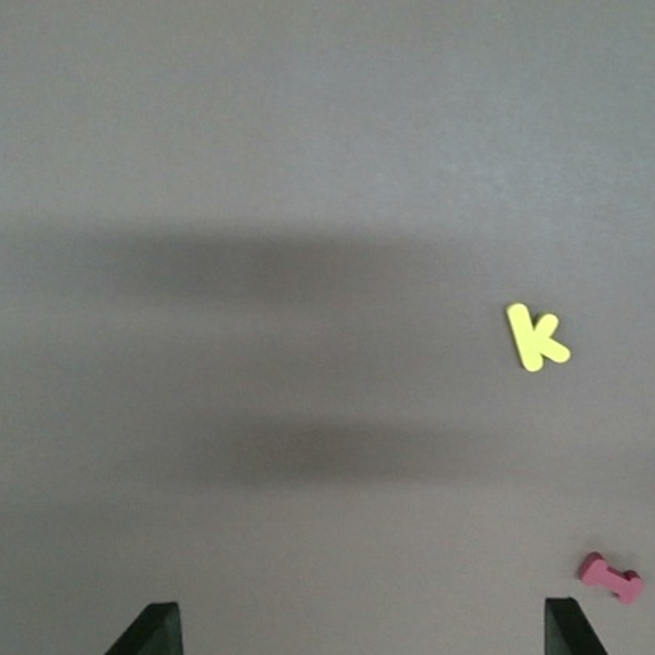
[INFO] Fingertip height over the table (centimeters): 14.6
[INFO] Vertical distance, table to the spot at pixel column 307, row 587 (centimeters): 0.0
